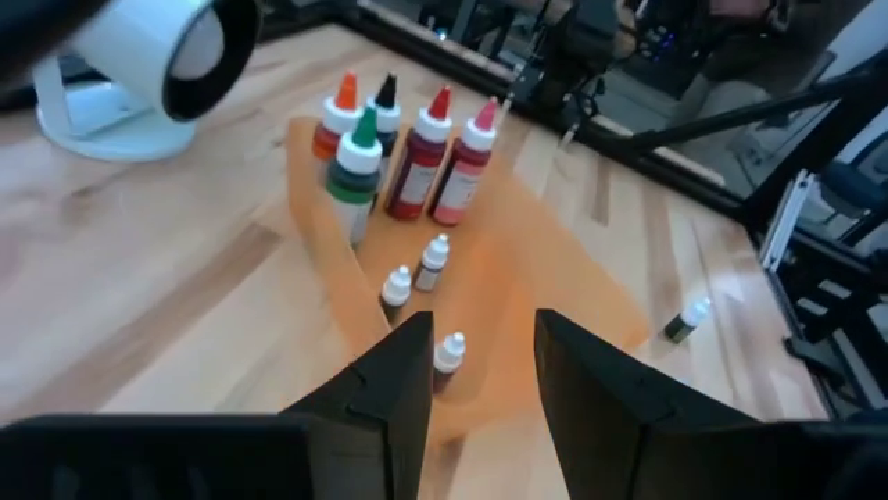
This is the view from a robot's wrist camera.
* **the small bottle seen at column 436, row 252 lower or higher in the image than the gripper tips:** higher
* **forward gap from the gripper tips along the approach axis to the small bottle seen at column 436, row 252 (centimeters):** 22
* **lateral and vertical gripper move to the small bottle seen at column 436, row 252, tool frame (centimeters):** left 2, down 6
